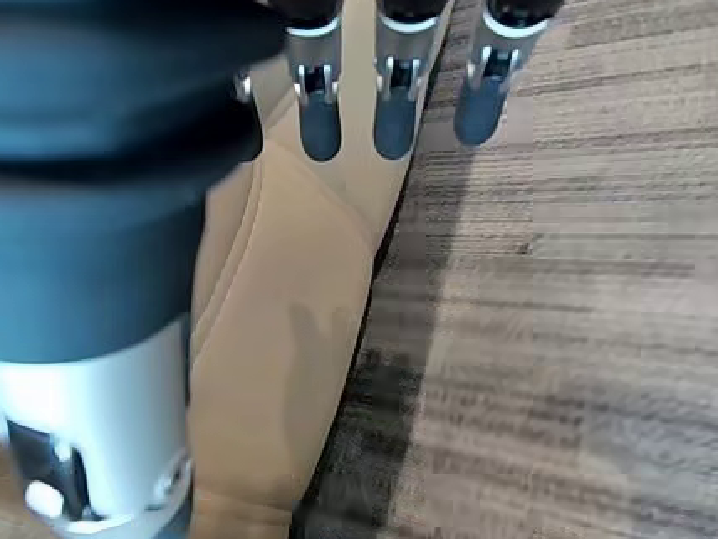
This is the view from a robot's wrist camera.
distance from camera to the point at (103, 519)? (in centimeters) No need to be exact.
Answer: 8
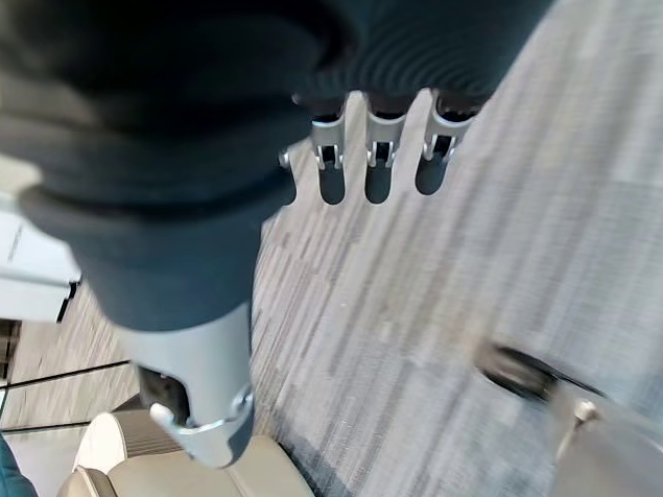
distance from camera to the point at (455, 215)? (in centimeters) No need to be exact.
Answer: 69
